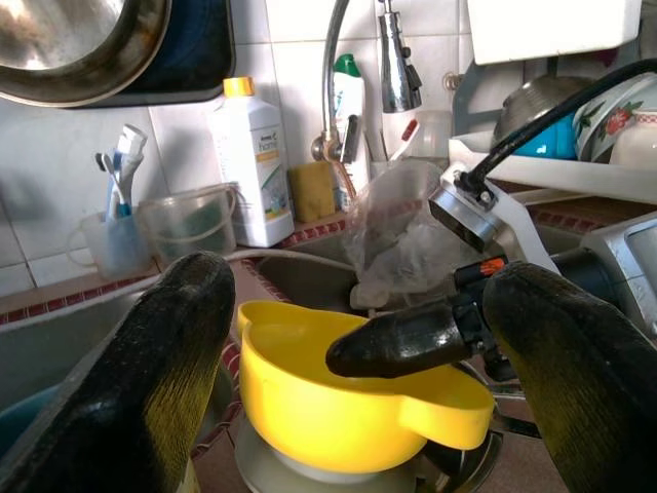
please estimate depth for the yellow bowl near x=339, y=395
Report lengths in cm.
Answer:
16.8 cm.
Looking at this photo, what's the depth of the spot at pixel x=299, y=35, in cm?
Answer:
62.2 cm.
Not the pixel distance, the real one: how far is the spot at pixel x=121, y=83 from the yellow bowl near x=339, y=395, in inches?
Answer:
18.3 in.
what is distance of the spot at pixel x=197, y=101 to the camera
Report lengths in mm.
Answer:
565 mm.
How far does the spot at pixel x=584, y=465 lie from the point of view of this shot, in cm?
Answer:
6.7 cm.
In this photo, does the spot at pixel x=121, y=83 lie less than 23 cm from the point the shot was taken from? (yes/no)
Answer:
No.
